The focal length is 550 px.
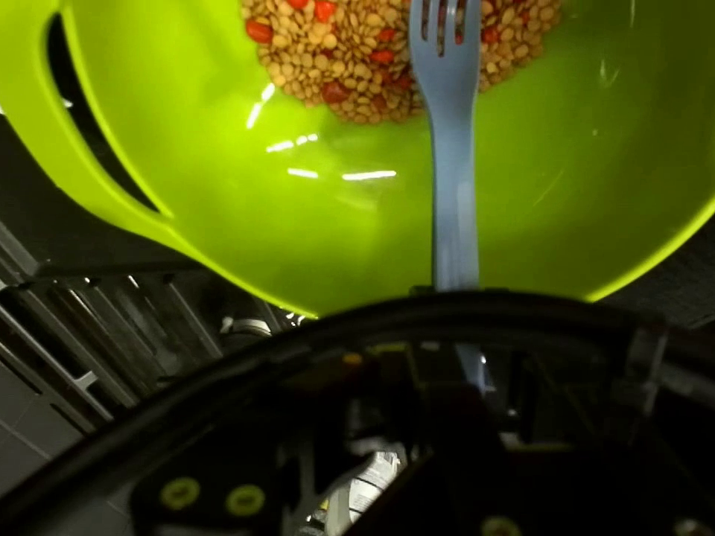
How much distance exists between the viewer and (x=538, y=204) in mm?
210

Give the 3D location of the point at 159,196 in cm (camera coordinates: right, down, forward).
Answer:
(-7.0, -2.5, 19.5)

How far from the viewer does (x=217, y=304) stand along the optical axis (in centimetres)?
44.4

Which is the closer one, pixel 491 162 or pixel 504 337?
pixel 504 337

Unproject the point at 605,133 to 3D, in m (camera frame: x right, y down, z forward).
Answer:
(0.088, -0.048, 0.193)

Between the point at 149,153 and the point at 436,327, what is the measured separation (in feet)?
0.433

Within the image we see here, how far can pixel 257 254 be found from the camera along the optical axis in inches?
8.41

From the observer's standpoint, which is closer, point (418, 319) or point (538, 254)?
point (418, 319)

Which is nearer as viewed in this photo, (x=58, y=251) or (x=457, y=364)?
(x=457, y=364)

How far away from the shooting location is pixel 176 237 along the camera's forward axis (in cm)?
19.5

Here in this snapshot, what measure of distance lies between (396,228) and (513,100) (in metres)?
0.070

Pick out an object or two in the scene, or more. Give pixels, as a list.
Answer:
- blue fork (452, 150)

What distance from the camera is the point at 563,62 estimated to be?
0.659 ft

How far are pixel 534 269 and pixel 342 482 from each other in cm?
11.5

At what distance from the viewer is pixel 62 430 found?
528 mm

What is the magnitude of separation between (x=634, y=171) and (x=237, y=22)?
0.513 ft

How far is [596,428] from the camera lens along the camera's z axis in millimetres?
91

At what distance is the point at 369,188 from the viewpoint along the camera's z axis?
24.1 centimetres
